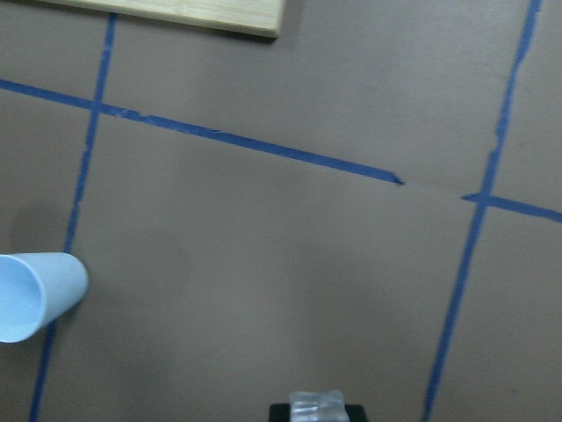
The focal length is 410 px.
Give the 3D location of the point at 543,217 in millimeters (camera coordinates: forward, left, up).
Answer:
(375, -241, -7)

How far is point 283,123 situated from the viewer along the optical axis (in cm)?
40.0

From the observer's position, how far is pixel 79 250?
0.432m

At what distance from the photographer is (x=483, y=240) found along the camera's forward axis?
0.382m

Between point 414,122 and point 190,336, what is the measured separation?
1.013 feet

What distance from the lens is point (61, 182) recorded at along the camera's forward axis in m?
0.431

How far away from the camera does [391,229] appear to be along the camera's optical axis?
39.1cm

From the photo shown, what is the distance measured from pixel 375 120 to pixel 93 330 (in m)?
0.363

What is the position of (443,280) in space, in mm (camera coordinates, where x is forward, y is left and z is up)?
(387, -154, -67)

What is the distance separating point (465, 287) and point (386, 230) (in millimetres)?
91

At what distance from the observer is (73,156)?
0.428 m

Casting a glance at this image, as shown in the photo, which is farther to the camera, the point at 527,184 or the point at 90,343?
the point at 90,343

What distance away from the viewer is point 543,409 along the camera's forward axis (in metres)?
0.380

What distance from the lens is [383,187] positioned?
0.391 meters

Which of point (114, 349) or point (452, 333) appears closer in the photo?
point (452, 333)

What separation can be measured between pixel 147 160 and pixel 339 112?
20.0 centimetres

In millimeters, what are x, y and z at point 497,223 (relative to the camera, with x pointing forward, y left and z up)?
(379, -201, -13)

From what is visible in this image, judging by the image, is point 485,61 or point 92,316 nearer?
point 485,61

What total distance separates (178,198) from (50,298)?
5.75 inches

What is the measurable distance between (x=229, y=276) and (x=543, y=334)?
11.94 inches

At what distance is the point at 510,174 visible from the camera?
377 mm
